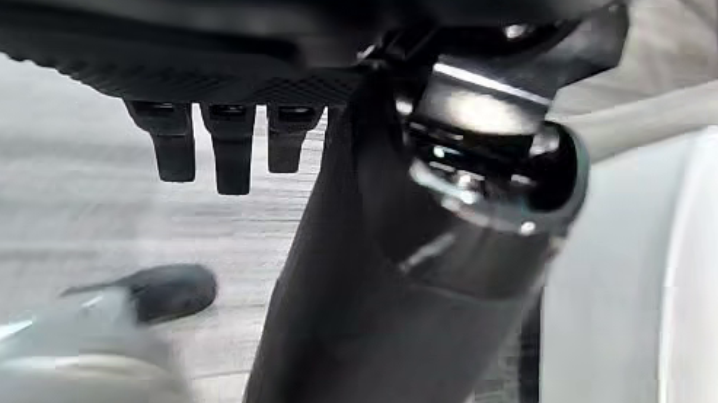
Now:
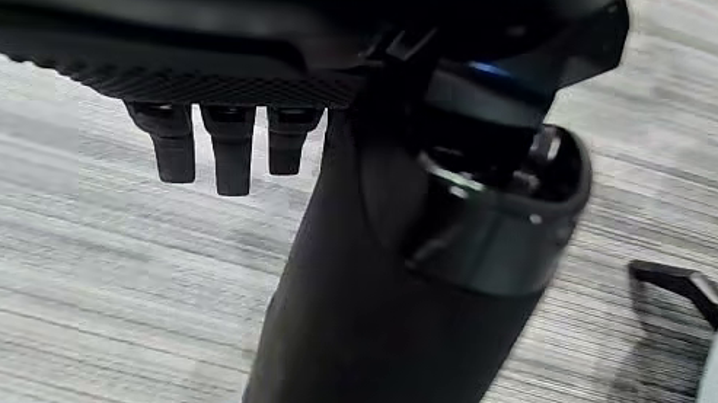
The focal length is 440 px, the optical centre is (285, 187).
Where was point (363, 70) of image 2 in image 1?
on the gripper
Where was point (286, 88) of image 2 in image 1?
on the gripper
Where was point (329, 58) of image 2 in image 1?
on the gripper
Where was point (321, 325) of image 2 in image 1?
on the gripper
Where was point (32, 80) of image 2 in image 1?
out of view
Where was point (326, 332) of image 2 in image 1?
on the gripper
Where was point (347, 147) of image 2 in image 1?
on the gripper
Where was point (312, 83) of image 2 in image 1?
on the gripper
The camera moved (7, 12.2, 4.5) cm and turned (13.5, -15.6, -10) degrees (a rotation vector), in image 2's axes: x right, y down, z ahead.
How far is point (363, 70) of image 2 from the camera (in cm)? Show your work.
Match in image 1: it moves with the camera, so can't triangulate
Estimated depth ≈ 6.8 cm
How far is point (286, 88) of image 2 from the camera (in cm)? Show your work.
Match in image 1: it moves with the camera, so can't triangulate
Estimated depth ≈ 7.4 cm
